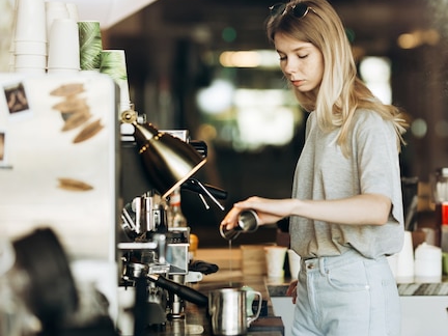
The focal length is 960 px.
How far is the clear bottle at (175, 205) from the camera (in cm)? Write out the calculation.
Edge pixels: (176, 189), (179, 227)
Real size ~ 15.6 cm
Size in the image = sqrt((179 - 176)**2 + (227 - 189)**2) = 38 px
Distance from the camera = focal length * real size / size in the image = 960 * 15.6 / 38 = 394.1 cm
